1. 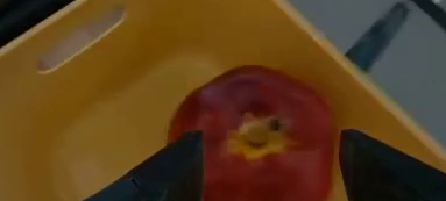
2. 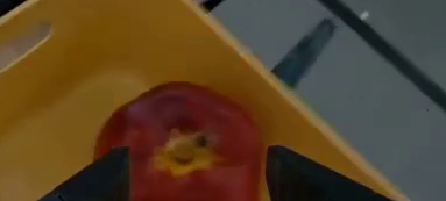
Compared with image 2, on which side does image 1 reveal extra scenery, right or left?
left
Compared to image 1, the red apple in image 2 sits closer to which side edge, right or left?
left
